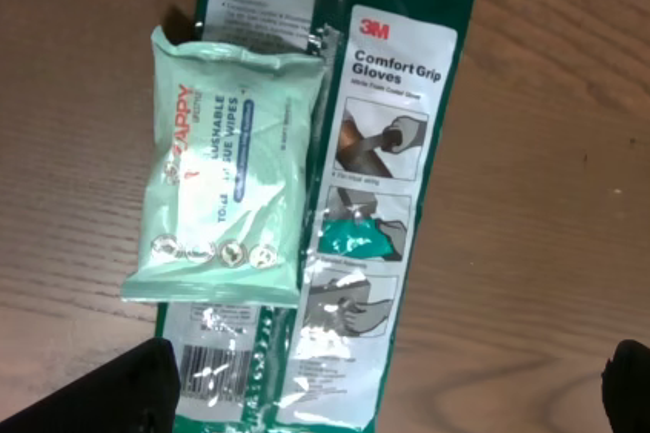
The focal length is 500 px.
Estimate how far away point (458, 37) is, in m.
0.27
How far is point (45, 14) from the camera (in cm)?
22.7
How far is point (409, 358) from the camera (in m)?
0.33
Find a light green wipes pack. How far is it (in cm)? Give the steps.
Pixel: (235, 94)
Opposite edges: (210, 300), (239, 48)
Size in the image = √((239 − 210)² + (300 − 48)²) = 254 px
Actual size ≈ 12.4 cm
Depth = focal length × actual size ÷ size in the image = 500 × 12.4 ÷ 254 = 24.4 cm
